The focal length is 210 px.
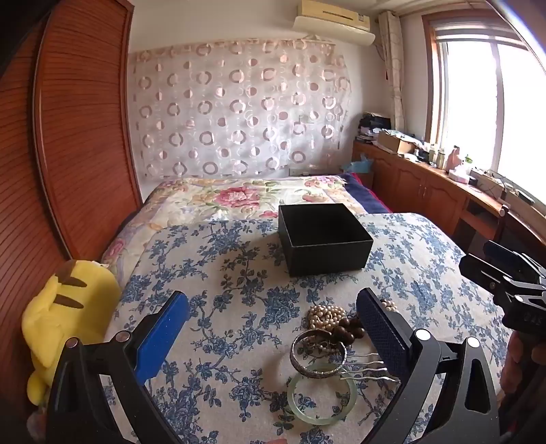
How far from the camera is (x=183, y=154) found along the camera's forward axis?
1.93 metres

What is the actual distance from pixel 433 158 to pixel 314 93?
1.33m

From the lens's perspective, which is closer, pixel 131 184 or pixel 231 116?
pixel 131 184

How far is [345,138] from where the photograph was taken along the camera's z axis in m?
2.10

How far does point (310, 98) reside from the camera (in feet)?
5.94

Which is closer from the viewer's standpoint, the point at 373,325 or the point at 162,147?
the point at 373,325

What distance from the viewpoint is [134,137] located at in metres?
1.69

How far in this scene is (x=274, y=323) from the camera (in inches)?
9.45

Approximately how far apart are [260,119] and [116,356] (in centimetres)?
218.4

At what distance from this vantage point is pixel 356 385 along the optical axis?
16.5 centimetres

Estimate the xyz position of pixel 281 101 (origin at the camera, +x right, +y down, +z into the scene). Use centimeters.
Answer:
(8.6, -130.7, 181.2)

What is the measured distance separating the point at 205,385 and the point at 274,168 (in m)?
2.20

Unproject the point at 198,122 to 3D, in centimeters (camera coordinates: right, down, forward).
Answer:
(-73.7, -109.1, 178.5)

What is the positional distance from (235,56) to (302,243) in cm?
209.1

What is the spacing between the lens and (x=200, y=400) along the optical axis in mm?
151

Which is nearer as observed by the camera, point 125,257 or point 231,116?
point 125,257

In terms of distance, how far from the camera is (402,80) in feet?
4.75
